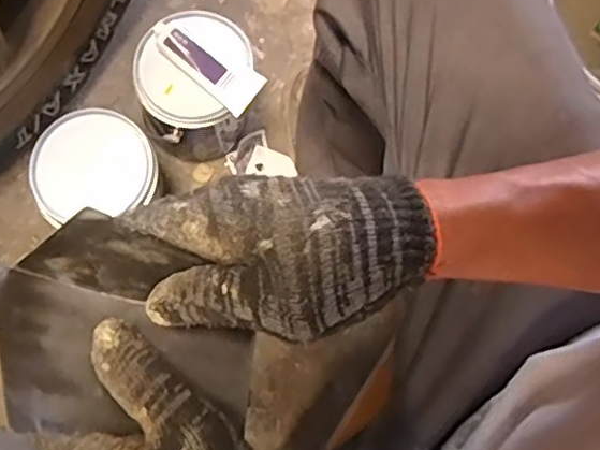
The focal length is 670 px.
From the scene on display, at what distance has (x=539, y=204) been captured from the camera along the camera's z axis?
319 mm

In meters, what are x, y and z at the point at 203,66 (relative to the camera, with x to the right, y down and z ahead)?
(-0.116, -0.187, 0.765)

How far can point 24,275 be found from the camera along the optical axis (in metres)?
0.293

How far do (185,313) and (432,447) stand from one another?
0.241 m

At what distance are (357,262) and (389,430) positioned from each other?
22.1 centimetres

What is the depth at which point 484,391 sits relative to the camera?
48.1 cm

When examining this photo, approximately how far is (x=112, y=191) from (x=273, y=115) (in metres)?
0.298

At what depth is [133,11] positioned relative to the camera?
3.133 ft

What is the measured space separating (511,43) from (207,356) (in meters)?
0.293

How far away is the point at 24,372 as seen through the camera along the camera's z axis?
27.8cm

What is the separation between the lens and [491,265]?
0.335 m

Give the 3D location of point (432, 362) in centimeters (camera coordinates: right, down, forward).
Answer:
(8.4, 9.1, 48.6)

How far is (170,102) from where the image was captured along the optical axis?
776mm

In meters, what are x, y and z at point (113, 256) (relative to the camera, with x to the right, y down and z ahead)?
(-0.082, 0.013, 0.283)

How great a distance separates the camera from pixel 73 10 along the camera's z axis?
0.794m

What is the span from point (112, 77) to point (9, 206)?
0.236 meters

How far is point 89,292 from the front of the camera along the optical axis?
12.21 inches

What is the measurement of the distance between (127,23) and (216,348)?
74.5cm
